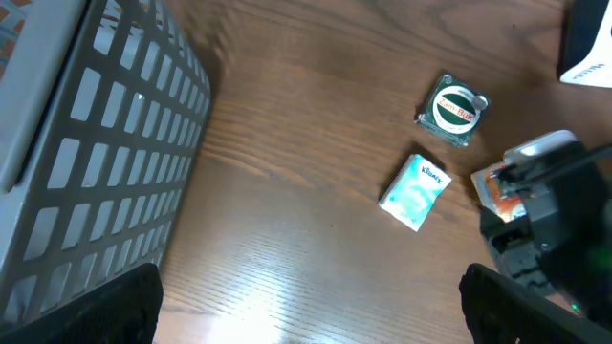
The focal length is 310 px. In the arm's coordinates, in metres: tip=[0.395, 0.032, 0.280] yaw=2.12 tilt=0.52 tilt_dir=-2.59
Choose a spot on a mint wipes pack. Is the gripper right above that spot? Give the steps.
Mint wipes pack: pixel (419, 184)
Going straight down, the gripper lands at: (307, 215)
Offset right in the image ~ 0.124 m
Offset up in the image ~ 0.038 m
Image right, in the arm's axes = (cos(yaw), sin(yaw)) = (cos(2.12), sin(2.12)) = (-0.522, 0.853)
Image up, in the arm's axes = (-sin(yaw), cos(yaw)) = (-0.853, -0.522)
Move = offset right * image right + offset up * image up = 0.124 * (-0.522, 0.853) + 0.038 * (-0.853, -0.522) = (-0.097, 0.086) m
Goal = tip + move = (0.395, 0.032) + (-0.097, 0.086) = (0.298, 0.118) m
Length of the move = sqrt((-0.097)**2 + 0.086**2) = 0.130 m
Lined up (within 0.02 m)? 0.130 >= 0.02, so no
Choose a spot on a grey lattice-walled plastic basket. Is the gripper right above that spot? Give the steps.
Grey lattice-walled plastic basket: pixel (105, 89)
Going straight down, the gripper lands at: (307, 215)
Offset right in the image ~ -0.112 m
Offset up in the image ~ 0.084 m
Image right, in the arm's axes = (cos(yaw), sin(yaw)) = (cos(2.12), sin(2.12)) = (-0.522, 0.853)
Image up, in the arm's axes = (-sin(yaw), cos(yaw)) = (-0.853, -0.522)
Move = offset right * image right + offset up * image up = -0.112 * (-0.522, 0.853) + 0.084 * (-0.853, -0.522) = (-0.013, -0.139) m
Goal = tip + move = (0.395, 0.032) + (-0.013, -0.139) = (0.382, -0.107) m
Length of the move = sqrt((-0.013)**2 + (-0.139)**2) = 0.140 m
Lined up (within 0.02 m)? 0.140 >= 0.02, so no
